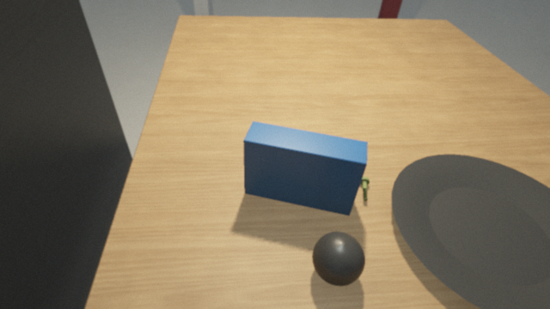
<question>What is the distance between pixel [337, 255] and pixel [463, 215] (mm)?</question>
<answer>223</answer>
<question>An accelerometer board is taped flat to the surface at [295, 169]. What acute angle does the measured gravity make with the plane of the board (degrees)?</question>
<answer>0</answer>
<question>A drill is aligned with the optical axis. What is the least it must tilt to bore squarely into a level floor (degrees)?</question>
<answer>48</answer>
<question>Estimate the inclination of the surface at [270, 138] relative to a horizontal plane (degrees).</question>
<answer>0</answer>
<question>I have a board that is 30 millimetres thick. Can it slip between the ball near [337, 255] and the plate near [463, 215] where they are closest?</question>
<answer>Yes.</answer>
